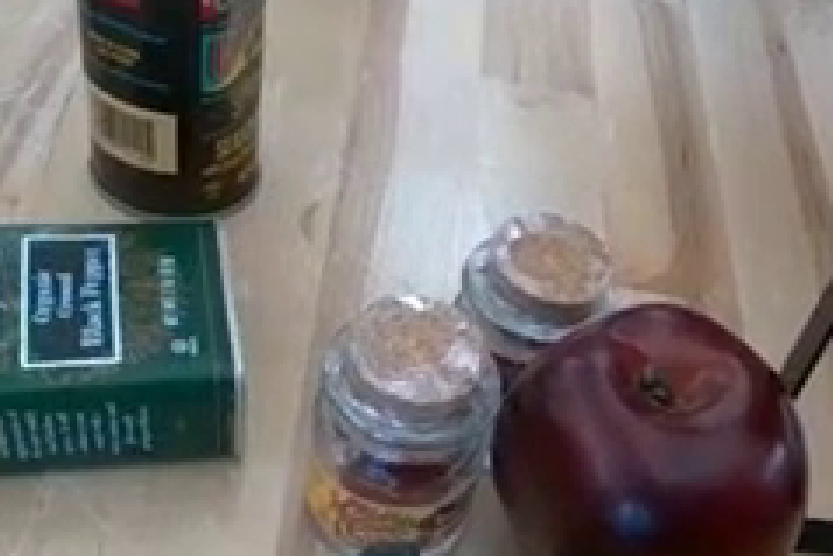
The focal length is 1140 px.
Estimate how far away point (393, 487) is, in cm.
25.0
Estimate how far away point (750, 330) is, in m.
0.359
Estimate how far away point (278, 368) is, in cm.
30.6
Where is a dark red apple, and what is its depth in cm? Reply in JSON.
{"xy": [649, 459], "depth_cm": 22.6}
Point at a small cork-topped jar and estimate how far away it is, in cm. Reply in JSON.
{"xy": [407, 375], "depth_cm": 23.8}
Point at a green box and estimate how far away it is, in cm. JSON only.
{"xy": [43, 358], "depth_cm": 25.1}
